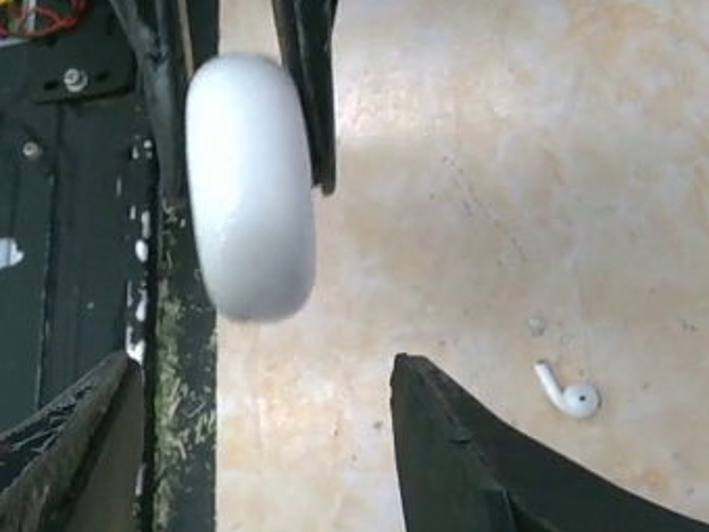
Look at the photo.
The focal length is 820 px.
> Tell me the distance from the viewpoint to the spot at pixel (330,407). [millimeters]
411 mm.
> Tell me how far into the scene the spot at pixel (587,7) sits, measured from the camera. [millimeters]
430 mm.
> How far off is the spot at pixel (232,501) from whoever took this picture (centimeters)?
41.0 cm.
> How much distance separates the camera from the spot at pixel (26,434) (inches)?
3.9 in.
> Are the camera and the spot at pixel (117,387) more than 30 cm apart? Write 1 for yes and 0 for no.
0
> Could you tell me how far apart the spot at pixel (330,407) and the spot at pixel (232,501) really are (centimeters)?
6.9 cm.
